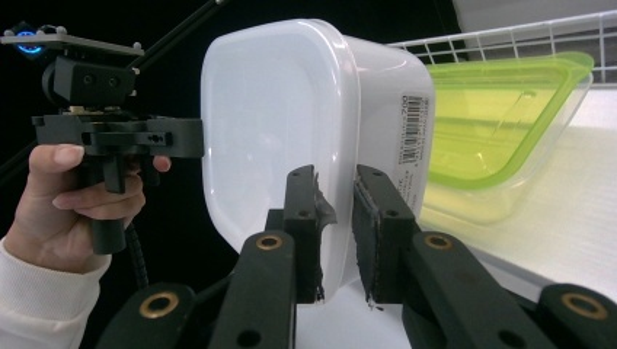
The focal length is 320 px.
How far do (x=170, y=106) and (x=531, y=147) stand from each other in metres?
1.105

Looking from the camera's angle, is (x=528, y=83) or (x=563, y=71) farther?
(x=528, y=83)

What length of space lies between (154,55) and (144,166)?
0.946 m

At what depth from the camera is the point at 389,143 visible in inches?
4.75

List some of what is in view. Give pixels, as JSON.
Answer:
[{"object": "green-lidded container", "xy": [502, 124]}]

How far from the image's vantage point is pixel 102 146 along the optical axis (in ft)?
0.617

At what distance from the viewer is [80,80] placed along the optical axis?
0.213 metres

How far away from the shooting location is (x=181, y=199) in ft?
3.853

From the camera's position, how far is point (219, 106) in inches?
6.95

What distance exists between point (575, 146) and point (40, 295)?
1.303 feet

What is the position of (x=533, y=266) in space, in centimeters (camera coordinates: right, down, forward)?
(12.0, 4.8, 16.6)

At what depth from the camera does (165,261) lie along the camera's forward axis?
1.224 meters

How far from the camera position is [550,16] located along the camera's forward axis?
135.2 cm

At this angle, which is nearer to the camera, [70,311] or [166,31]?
[70,311]

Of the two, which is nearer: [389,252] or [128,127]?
[389,252]

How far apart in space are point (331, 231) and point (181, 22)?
113.7 centimetres

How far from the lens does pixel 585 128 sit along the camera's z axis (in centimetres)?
20.2

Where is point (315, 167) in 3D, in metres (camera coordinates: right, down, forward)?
(0.003, -0.002, 0.102)
